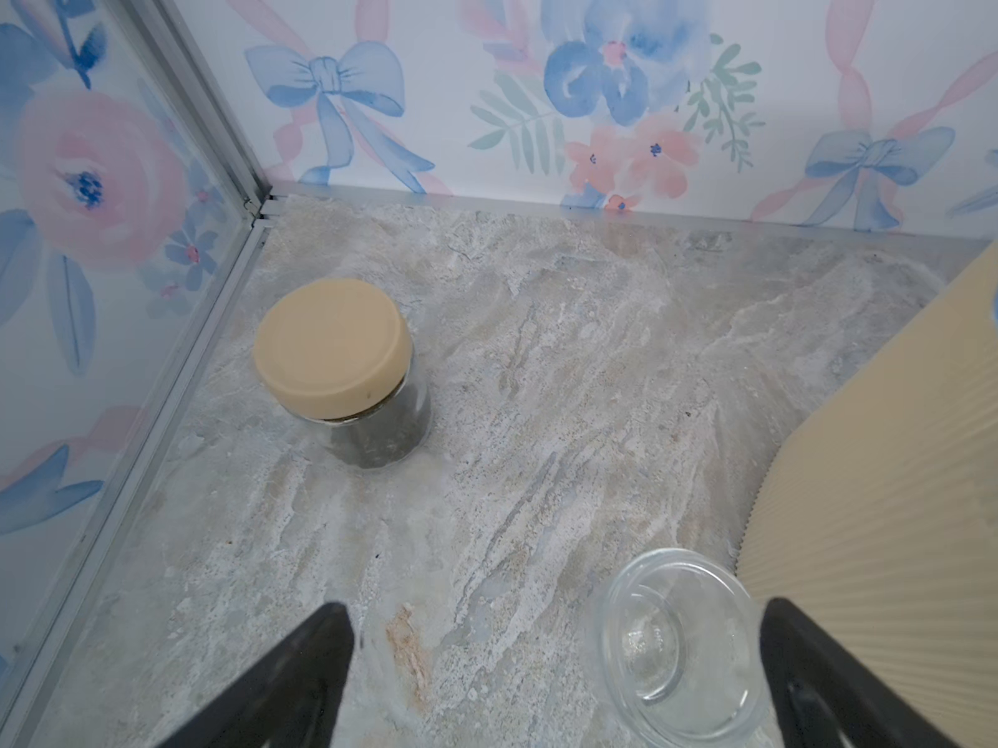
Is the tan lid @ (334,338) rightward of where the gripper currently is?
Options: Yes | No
No
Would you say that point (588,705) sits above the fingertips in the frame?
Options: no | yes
no
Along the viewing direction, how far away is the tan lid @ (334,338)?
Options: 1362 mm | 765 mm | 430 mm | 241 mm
241 mm
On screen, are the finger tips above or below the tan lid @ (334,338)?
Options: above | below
below
